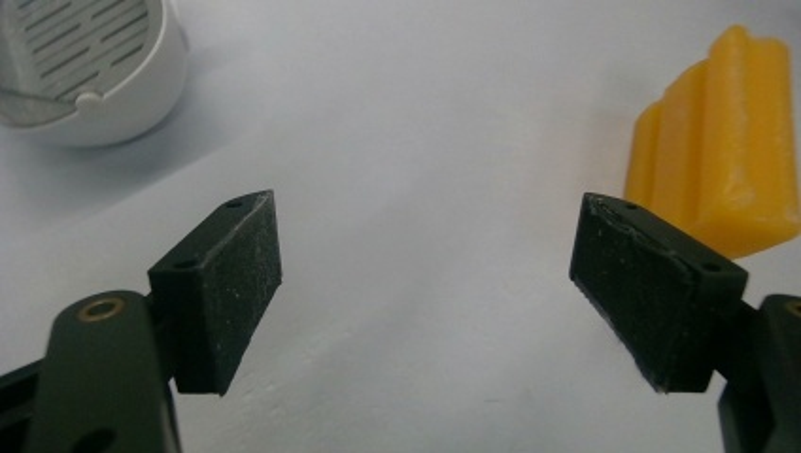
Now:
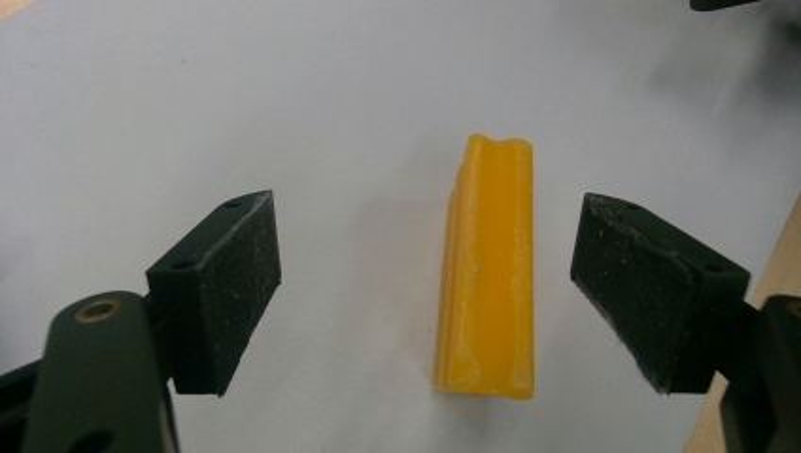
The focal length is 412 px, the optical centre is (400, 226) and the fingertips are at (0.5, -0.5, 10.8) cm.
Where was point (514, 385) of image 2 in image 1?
[785, 218]
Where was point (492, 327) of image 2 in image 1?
[759, 169]
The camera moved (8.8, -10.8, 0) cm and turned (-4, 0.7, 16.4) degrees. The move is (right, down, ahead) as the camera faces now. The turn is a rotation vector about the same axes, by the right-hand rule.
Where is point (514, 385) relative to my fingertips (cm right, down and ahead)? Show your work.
Same point in image 1: (785, 218)
Lens distortion: small
With the camera's turn undone = (785, 218) rotated by (4, -0.7, -16.4) degrees = (759, 82)
Shift in y = 82 − 385 = -303 px
Pixels from centre = 82 − 226 = -144 px
Depth = (focal length × move down − pixels from centre × move ahead) ÷ shift = (412 × (-10.8) − (-144) × 0) ÷ (-303) = (-4449.6 − 0) ÷ (-303) = -4449.6 ÷ (-303) = 14.7 cm
Right of the camera = (x − centre x) × depth ÷ focal length = (514 − 400) × 14.7 ÷ 412 = 4.1 cm
Down from the camera = (y − centre y) × depth ÷ focal length = (385 − 226) × 14.7 ÷ 412 = 5.7 cm
From the fingertips = (right, down, depth) − fingertips = (4.1, 5.7, 14.7) − (0.5, -0.5, 10.8) = (3.6, 6.2, 3.9) cm
Would closing now pinch that exact spot? no
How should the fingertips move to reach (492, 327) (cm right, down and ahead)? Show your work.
Same point in image 1: (759, 169)
Lens distortion: small
With the camera's turn undone = (759, 169) rotated by (4, -0.7, -16.4) degrees = (723, 40)
Shift in y = 40 − 327 = -287 px
Pixels from centre = 40 − 226 = -186 px
Depth = (focal length × move down − pixels from centre × move ahead) ÷ shift = (412 × (-10.8) − (-186) × 0) ÷ (-287) = (-4449.6 − 0) ÷ (-287) = -4449.6 ÷ (-287) = 15.5 cm
Right of the camera = (x − centre x) × depth ÷ focal length = (492 − 400) × 15.5 ÷ 412 = 3.5 cm
Down from the camera = (y − centre y) × depth ÷ focal length = (327 − 226) × 15.5 ÷ 412 = 3.8 cm
From the fingertips = (right, down, depth) − fingertips = (3.5, 3.8, 15.5) − (0.5, -0.5, 10.8) = (3.0, 4.3, 4.7) cm
Would closing now pinch that exact spot? no
